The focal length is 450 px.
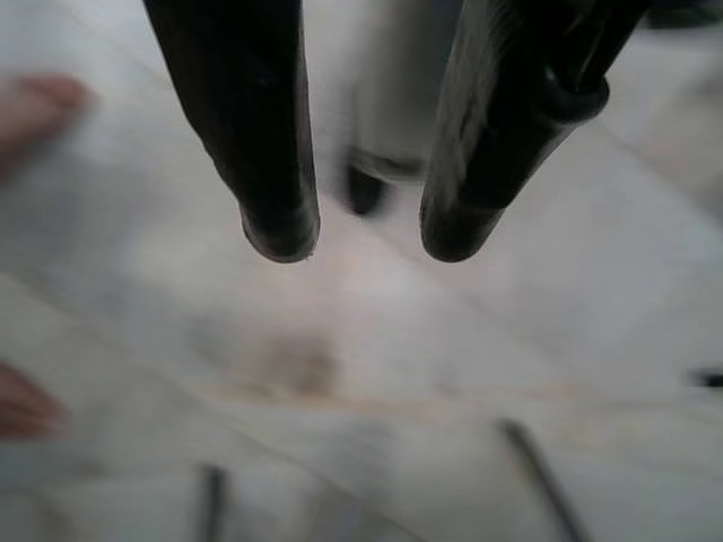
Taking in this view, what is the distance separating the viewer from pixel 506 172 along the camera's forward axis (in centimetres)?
6.6

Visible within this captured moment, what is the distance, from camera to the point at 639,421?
76.5 centimetres

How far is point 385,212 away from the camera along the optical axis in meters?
0.581

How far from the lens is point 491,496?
71.0 cm

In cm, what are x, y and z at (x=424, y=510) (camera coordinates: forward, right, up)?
(69.9, 10.1, -36.9)

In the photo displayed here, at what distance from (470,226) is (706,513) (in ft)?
3.364

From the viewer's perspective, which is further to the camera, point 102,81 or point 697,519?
point 697,519

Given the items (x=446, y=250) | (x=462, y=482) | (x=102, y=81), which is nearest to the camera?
(x=446, y=250)

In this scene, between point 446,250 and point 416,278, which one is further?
point 416,278

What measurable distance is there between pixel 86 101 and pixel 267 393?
42.4 cm

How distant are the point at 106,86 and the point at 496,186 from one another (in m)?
0.607

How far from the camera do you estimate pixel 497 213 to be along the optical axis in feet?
0.265

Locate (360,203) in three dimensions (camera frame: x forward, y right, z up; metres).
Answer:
(0.571, 0.002, 0.092)

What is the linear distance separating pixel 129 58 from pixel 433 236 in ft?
1.945

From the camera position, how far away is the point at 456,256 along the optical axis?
10.1 cm

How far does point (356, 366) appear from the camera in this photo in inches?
23.45

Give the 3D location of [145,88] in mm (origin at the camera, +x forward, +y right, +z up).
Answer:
(547, -262, 229)

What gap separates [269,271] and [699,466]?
829mm

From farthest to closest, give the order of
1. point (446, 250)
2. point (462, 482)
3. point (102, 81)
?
point (462, 482) > point (102, 81) > point (446, 250)

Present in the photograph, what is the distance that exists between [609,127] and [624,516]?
2.130 ft

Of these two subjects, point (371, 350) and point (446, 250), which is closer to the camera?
point (446, 250)

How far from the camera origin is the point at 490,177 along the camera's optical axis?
0.068 meters

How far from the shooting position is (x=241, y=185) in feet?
0.227
